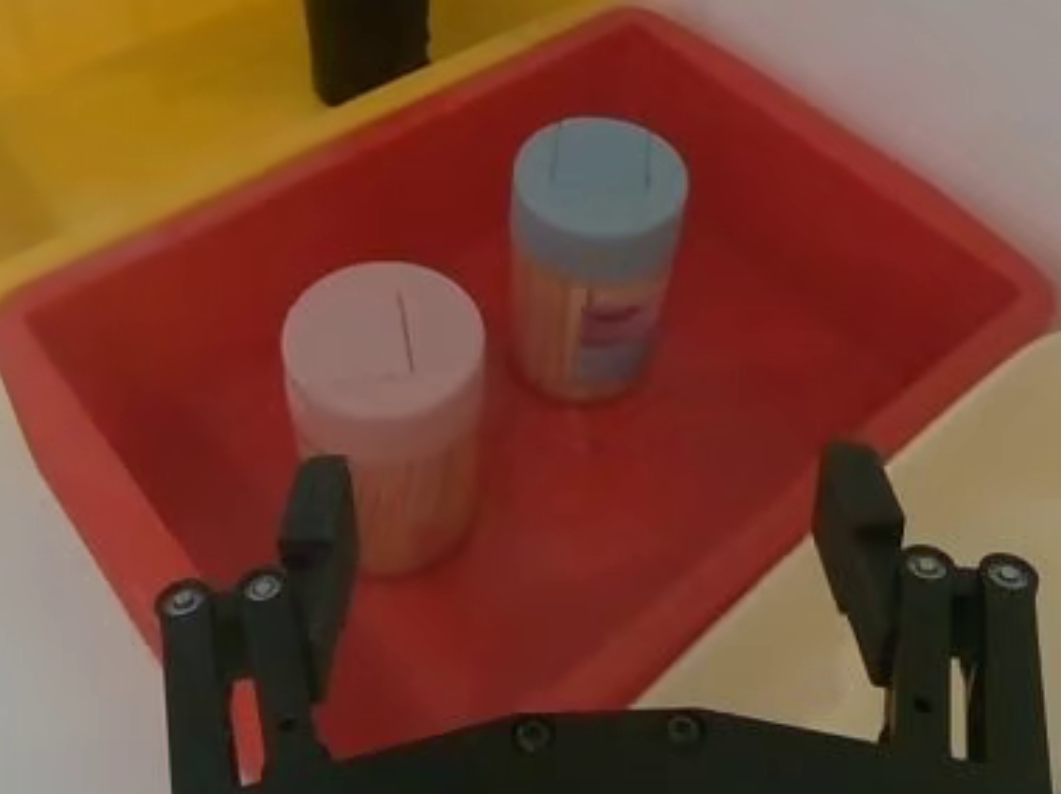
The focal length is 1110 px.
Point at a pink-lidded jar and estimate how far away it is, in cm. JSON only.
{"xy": [380, 338], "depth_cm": 26.9}
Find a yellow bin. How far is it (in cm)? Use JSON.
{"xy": [49, 79], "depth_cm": 45.5}
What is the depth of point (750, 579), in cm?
24.2
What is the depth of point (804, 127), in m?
0.355
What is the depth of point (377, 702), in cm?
29.1
